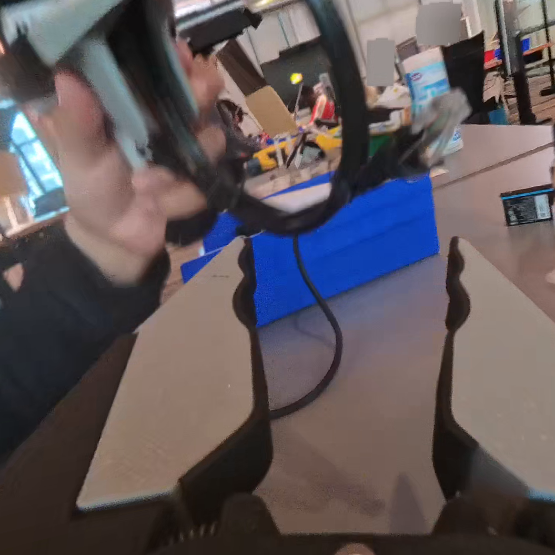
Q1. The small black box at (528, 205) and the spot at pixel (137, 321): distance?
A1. 0.412 m

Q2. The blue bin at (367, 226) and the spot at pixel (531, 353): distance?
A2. 0.382 m

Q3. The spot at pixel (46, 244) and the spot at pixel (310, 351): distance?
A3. 0.223 m

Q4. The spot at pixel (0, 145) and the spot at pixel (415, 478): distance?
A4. 2.676 m

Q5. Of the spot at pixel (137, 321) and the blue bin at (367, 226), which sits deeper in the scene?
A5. the blue bin at (367, 226)

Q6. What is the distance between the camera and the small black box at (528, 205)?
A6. 0.432 m

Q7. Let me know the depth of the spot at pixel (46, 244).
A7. 0.341 m

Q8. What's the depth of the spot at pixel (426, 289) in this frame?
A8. 0.407 m

